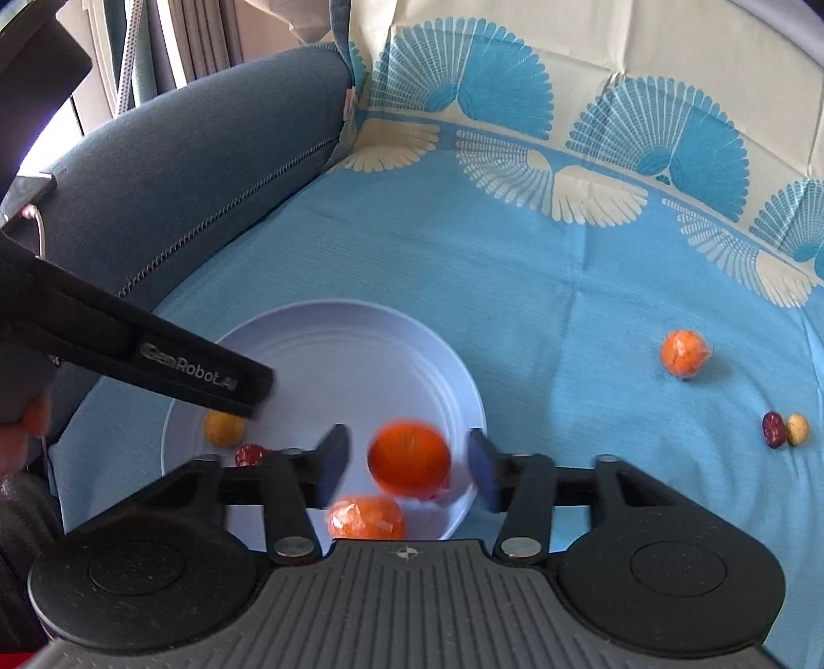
Moving the yellow fruit seen at (224, 428) toward the blurred orange fruit seen at (410, 458): is that a move to the left or to the right in this view?

right

Considering only the image's vertical axis, to reach the wrapped orange fruit seen at (367, 517), which way does the pale plate seen at (361, 350) need to move?

down

left or right: which way does the pale plate seen at (361, 350) go to reach the yellow fruit seen at (224, 428)?

left

I need the yellow fruit seen at (224, 428) at the wrapped orange fruit seen at (367, 517). Do I move it left or right in the picture?

right

Say whether the pale plate seen at (361, 350) appears up or down from the blurred orange fruit seen at (410, 458) in the image.

up

Tell me: is the pale plate seen at (361, 350) closer to or farther from the camera than the wrapped orange fruit seen at (367, 517)?

farther

The pale plate seen at (361, 350) is fixed. To meet it, should the blurred orange fruit seen at (410, 458) go farther from the camera or closer to the camera? Reply with one of those two words.

farther

Considering only width, is the blurred orange fruit seen at (410, 458) narrow enough to pass between fingers opened to 60 millimetres?

yes

